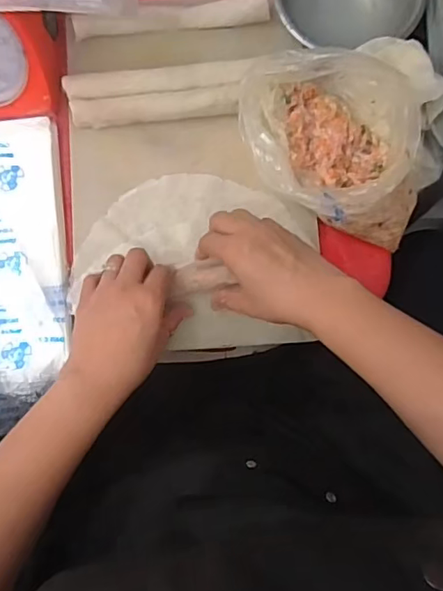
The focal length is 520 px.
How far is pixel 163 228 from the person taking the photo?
559 millimetres

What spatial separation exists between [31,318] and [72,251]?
0.085 metres

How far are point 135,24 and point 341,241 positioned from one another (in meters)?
0.330

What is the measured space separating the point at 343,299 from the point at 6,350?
0.336m

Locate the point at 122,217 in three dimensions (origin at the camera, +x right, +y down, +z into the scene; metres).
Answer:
(-0.106, -0.083, 0.559)

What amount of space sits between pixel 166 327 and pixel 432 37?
16.68 inches

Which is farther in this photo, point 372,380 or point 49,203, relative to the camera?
point 49,203

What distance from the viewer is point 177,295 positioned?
51.7 cm

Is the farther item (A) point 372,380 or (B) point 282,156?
(B) point 282,156

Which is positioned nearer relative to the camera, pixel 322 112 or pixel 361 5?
pixel 322 112

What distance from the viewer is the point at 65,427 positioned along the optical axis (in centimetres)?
39.7

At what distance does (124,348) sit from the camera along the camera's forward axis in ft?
1.439

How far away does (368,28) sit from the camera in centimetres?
60.3

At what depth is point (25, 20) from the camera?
1.689 ft

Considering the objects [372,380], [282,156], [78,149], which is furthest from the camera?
[78,149]

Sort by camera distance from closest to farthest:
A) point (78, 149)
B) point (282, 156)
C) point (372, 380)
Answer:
point (372, 380) < point (282, 156) < point (78, 149)

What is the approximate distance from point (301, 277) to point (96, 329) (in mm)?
181

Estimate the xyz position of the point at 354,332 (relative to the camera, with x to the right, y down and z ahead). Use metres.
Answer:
(0.107, 0.031, 0.420)

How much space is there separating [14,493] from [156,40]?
0.494 metres

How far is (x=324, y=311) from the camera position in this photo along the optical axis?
43.2cm

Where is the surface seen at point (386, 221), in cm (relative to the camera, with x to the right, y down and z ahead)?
(16.8, -7.4, 53.7)

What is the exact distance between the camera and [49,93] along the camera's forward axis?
1.829 ft

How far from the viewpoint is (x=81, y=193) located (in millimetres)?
567
